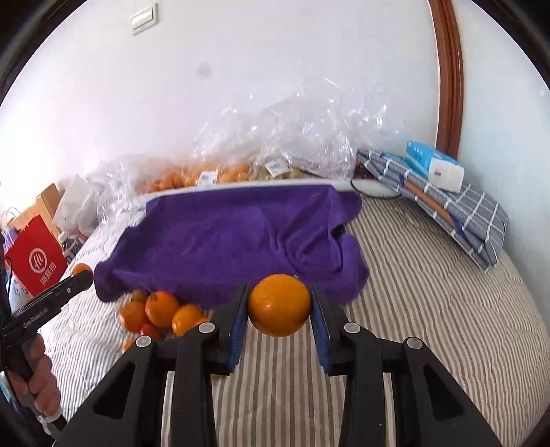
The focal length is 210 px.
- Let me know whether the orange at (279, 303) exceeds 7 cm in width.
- No.
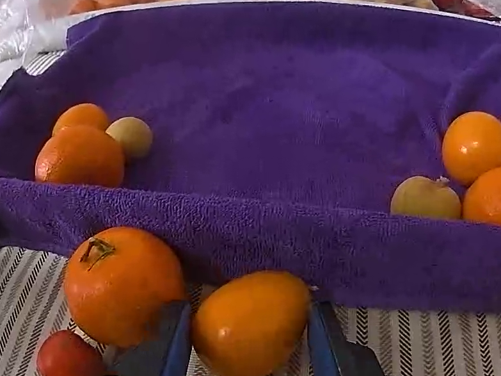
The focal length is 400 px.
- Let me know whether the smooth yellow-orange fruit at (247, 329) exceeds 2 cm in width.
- Yes.
